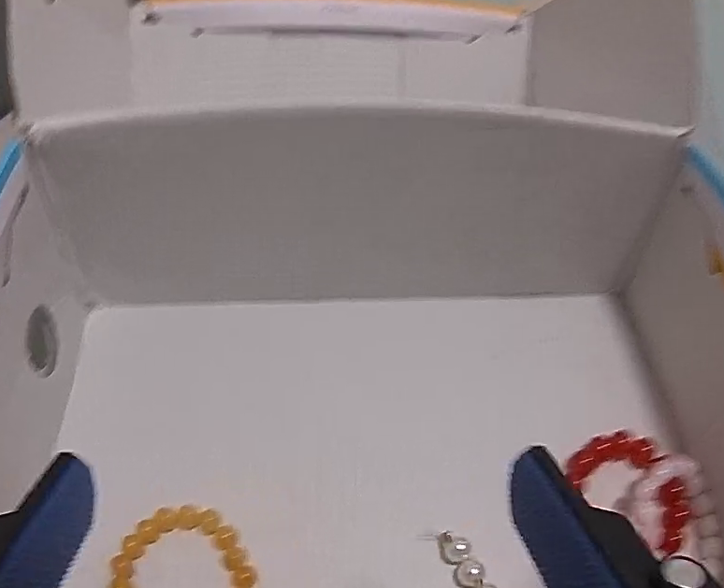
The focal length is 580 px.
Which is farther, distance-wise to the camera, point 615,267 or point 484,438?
point 615,267

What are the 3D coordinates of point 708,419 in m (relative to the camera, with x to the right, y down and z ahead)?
(0.178, 0.061, 0.250)

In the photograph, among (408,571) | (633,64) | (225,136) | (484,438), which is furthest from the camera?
(633,64)

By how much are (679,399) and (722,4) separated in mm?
1017

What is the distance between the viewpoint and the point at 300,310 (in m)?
0.316

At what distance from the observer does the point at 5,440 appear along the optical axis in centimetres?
19.6

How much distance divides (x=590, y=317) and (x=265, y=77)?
309mm

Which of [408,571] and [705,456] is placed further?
[705,456]

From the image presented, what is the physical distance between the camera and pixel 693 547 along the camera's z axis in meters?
0.227

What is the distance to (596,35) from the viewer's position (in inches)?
13.87

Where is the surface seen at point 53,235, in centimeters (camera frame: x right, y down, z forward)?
(-15.2, -3.0, 25.6)

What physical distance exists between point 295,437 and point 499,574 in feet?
0.373

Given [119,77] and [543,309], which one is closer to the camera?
[543,309]

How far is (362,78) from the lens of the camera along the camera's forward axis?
0.453 meters

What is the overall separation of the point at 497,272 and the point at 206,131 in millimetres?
175

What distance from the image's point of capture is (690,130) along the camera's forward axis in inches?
10.27

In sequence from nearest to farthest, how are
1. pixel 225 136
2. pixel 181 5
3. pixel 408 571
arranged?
pixel 408 571 → pixel 225 136 → pixel 181 5

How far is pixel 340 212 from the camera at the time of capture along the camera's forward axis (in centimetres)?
28.0

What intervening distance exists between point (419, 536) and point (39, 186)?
0.773ft

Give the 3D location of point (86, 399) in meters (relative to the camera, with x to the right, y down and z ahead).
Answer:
(-0.140, 0.054, 0.266)

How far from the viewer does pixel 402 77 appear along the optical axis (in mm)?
457

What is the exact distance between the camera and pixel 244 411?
271 mm

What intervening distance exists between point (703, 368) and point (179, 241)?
277 millimetres
